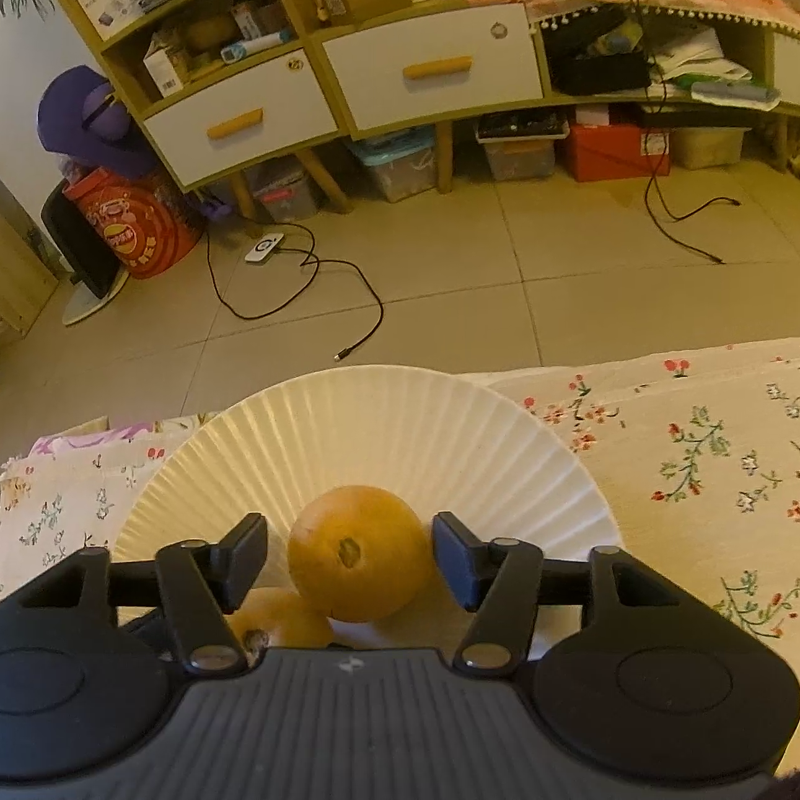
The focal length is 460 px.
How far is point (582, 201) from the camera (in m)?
0.736
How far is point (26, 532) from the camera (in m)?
0.275
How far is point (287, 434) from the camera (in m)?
0.202
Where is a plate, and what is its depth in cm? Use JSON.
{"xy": [440, 440], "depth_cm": 17.7}
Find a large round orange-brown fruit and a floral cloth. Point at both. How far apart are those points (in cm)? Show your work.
Large round orange-brown fruit: at (358, 543), depth ≈ 14.8 cm
Floral cloth: at (716, 454), depth ≈ 15.4 cm
Difference across the image ≈ 15.9 cm
Depth difference = 15.4 - 14.8 = 0.6 cm
Total distance = √(difference across the image² + depth difference²) = √(15.9² + 0.6²) = 15.9 cm
